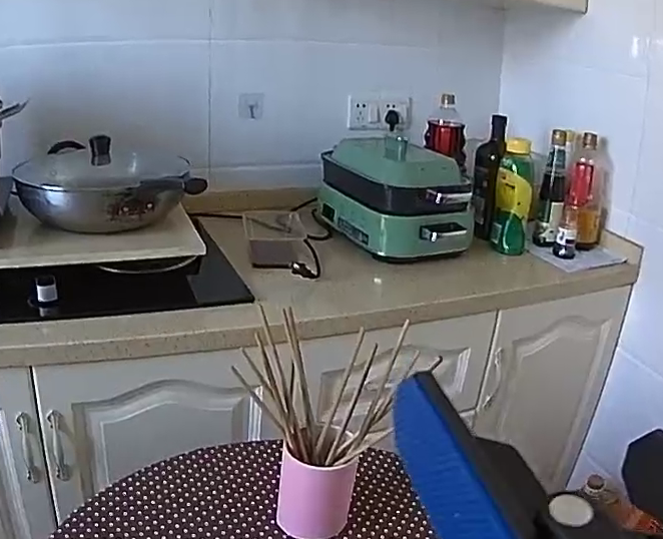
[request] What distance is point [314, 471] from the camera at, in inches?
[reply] Around 23.5 inches
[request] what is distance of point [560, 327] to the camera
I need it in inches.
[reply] Around 47.6 inches
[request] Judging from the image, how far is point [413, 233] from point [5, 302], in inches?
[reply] Around 28.4 inches
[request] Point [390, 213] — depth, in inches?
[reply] Around 44.6 inches
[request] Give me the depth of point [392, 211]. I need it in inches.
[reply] Around 44.5 inches
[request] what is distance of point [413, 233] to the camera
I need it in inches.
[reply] Around 44.7 inches
